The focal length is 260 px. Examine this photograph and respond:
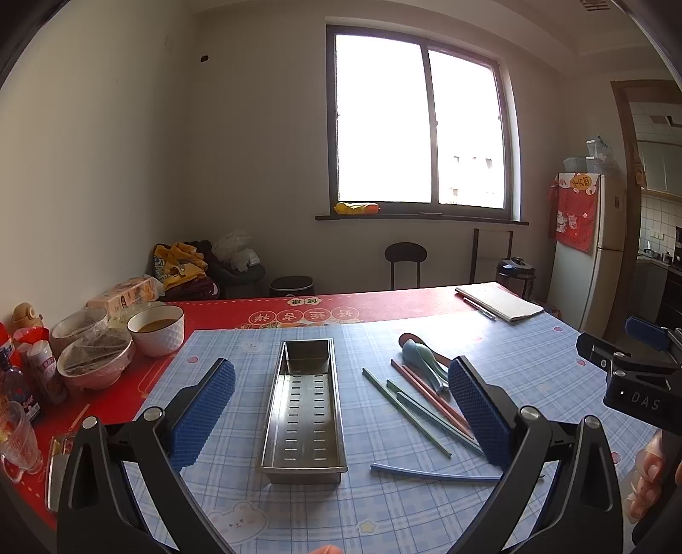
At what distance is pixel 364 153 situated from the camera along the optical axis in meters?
1.505

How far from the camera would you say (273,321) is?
64.7cm

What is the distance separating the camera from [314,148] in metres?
1.344

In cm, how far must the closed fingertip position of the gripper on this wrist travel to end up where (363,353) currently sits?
39.2

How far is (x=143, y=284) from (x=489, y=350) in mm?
1020

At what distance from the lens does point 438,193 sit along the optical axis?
5.352ft

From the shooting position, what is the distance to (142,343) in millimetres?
429

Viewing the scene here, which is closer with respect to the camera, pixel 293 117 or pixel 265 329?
pixel 265 329

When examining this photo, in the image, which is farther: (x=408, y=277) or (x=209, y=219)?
(x=408, y=277)

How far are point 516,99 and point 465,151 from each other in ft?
2.337

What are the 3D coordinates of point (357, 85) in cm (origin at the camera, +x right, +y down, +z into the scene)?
(11.9, -128.7, 134.8)

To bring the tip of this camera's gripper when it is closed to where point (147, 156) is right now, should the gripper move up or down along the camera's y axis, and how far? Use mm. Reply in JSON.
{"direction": "up", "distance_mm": 612}

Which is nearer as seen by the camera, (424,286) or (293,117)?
(293,117)

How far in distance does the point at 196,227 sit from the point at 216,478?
145.3 cm

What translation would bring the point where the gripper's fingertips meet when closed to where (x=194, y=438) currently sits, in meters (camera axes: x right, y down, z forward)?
(-0.050, 0.019, -0.061)

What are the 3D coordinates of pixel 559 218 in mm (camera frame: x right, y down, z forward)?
(1690, -499, 1435)

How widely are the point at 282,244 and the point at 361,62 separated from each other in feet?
4.454

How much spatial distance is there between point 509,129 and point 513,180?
42.7cm

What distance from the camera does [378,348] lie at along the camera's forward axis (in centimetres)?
52.2

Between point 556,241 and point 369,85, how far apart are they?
1873 millimetres

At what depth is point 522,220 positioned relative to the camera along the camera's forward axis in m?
1.595

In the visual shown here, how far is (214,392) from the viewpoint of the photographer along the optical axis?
0.295ft

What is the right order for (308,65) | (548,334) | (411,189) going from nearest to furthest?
(548,334) → (308,65) → (411,189)

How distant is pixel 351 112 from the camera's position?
4.625ft

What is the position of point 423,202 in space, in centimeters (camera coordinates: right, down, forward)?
(56.7, -54.3, 163.4)

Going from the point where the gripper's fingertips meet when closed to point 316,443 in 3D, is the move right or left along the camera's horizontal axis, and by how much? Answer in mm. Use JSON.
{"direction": "left", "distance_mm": 28}

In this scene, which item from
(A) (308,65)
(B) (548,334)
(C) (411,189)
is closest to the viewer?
(B) (548,334)
